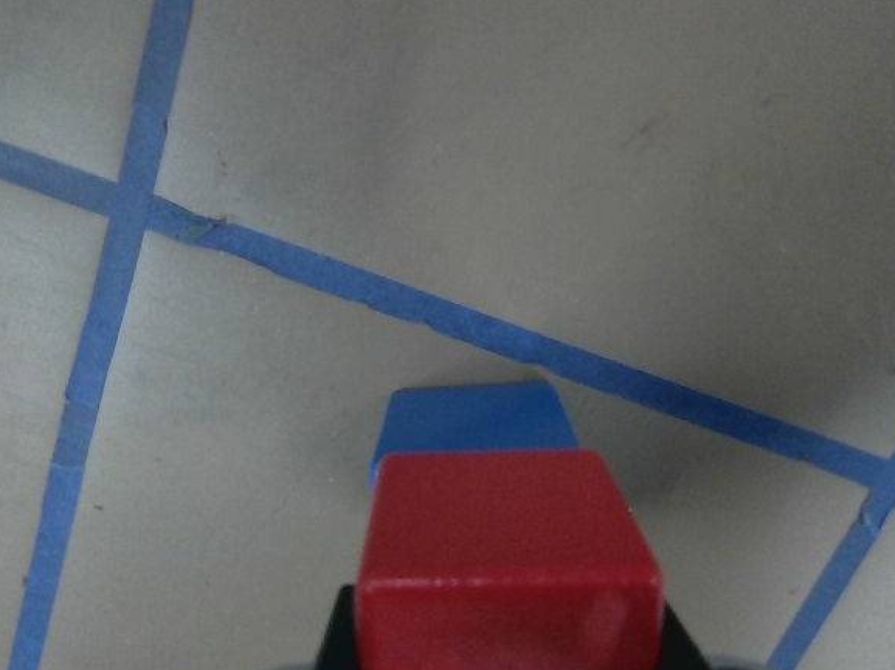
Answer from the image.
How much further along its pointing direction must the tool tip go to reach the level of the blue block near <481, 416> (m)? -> Something like 0.033 meters.
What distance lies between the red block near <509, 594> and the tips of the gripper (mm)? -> About 50 millimeters straight-line.
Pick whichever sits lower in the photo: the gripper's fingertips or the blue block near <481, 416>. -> The gripper's fingertips are lower in the photo.
